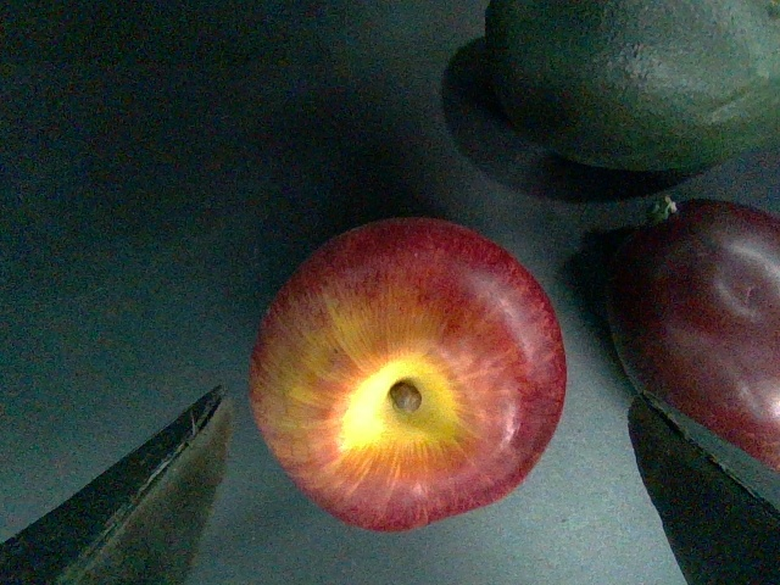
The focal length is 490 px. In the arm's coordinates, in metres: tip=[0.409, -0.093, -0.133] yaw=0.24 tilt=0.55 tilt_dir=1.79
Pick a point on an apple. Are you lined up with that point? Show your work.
Apple: at (408, 372)
Spot straight below the gripper: (426, 404)
Gap right in the image ≈ -0.004 m
Gap up in the image ≈ 0.007 m
Image right, in the arm's axes = (cos(yaw), sin(yaw)) = (cos(0.24), sin(0.24)) = (0.971, 0.238)
Image up, in the arm's axes = (-sin(yaw), cos(yaw)) = (-0.238, 0.971)
Move = gap right × image right + gap up × image up = -0.004 × (0.971, 0.238) + 0.007 × (-0.238, 0.971) = (-0.006, 0.006) m
Goal = tip + move = (0.409, -0.093) + (-0.006, 0.006) = (0.403, -0.087) m
Distance to move = √((-0.006)² + 0.006²) = 0.008 m
Lined up (within 0.02 m)? 0.008 < 0.02, so yes
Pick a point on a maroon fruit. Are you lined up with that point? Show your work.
Maroon fruit: at (707, 330)
Spot straight below the gripper: (426, 404)
Gap right in the image ≈ 0.073 m
Gap up in the image ≈ 0.016 m
Image right, in the arm's axes = (cos(yaw), sin(yaw)) = (cos(0.24), sin(0.24)) = (0.971, 0.238)
Image up, in the arm's axes = (-sin(yaw), cos(yaw)) = (-0.238, 0.971)
Move = gap right × image right + gap up × image up = 0.073 × (0.971, 0.238) + 0.016 × (-0.238, 0.971) = (0.067, 0.033) m
Goal = tip + move = (0.409, -0.093) + (0.067, 0.033) = (0.476, -0.060) m
Distance to move = √(0.067² + 0.033²) = 0.075 m
Lined up (within 0.02 m)? 0.075 ≥ 0.02, so no
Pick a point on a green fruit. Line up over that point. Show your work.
Green fruit: at (634, 73)
Spot straight below the gripper: (426, 404)
Gap right in the image ≈ 0.047 m
Gap up in the image ≈ 0.076 m
Image right, in the arm's axes = (cos(yaw), sin(yaw)) = (cos(0.24), sin(0.24)) = (0.971, 0.238)
Image up, in the arm's axes = (-sin(yaw), cos(yaw)) = (-0.238, 0.971)
Move = gap right × image right + gap up × image up = 0.047 × (0.971, 0.238) + 0.076 × (-0.238, 0.971) = (0.028, 0.085) m
Goal = tip + move = (0.409, -0.093) + (0.028, 0.085) = (0.437, -0.008) m
Distance to move = √(0.028² + 0.085²) = 0.089 m
Lined up before the move (within 0.02 m)? 0.089 ≥ 0.02, so no
